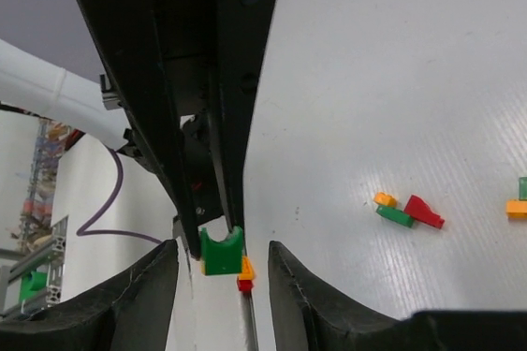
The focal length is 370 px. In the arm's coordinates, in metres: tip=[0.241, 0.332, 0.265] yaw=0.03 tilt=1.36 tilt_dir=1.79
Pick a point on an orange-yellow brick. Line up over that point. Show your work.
Orange-yellow brick: pixel (384, 199)
Spot straight below the gripper: (228, 250)
Offset right in the image ≈ -0.007 m, after correcting for the viewing angle (in raw pixels, the point is right of the landing spot)
Offset up in the image ≈ 0.104 m
Image right, in the arm's axes = (cos(yaw), sin(yaw)) = (cos(0.03), sin(0.03)) = (1.000, 0.030)
Image up, in the arm's axes = (-sin(yaw), cos(yaw)) = (-0.030, 1.000)
Move = offset right · image right + offset up · image up = -0.007 · (1.000, 0.030) + 0.104 · (-0.030, 1.000) = (-0.010, 0.104) m
Target = tip + move = (0.241, 0.332) + (-0.010, 0.104) = (0.231, 0.436) m
Length of the move = √((-0.010)² + 0.104²) = 0.104 m
Lined up already (within 0.02 m)? 0.104 ≥ 0.02, so no
